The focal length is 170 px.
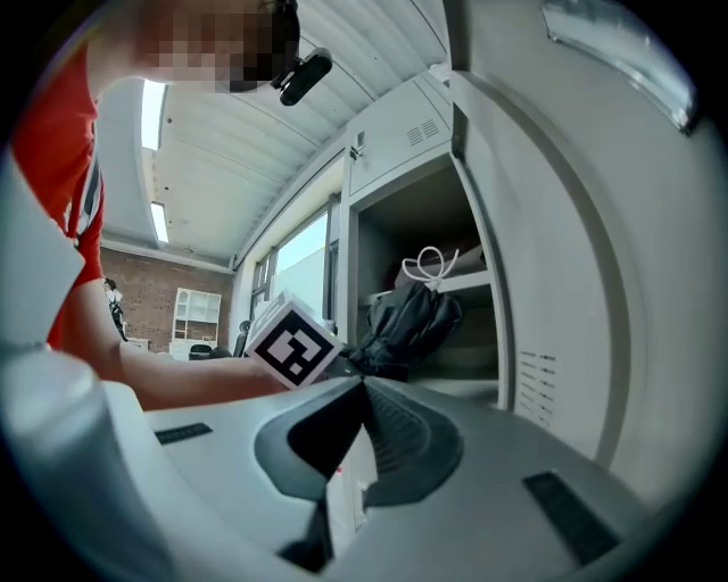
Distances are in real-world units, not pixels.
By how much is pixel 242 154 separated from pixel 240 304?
273.1 centimetres

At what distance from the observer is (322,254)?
184.6 centimetres

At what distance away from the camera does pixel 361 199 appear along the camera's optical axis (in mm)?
361

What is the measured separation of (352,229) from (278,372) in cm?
31.9

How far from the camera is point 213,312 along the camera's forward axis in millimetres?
3136

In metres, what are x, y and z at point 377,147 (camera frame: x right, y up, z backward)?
(0.030, 0.360, -0.361)

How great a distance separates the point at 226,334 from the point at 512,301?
184.96 inches

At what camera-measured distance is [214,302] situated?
10.466ft

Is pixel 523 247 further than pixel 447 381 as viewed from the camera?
No

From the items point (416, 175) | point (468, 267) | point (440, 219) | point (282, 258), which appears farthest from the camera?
point (282, 258)

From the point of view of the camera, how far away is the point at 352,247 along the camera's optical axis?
36.0cm

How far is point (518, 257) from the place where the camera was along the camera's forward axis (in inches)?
5.39

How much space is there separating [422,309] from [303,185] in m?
2.168

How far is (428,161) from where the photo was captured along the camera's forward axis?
10.28 inches

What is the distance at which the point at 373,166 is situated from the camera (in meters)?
0.355

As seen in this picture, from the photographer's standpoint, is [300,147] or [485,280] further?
[300,147]

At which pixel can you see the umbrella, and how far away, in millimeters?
(408, 323), 212 millimeters

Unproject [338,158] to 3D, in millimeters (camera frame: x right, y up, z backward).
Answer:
(-261, 1270, -1420)
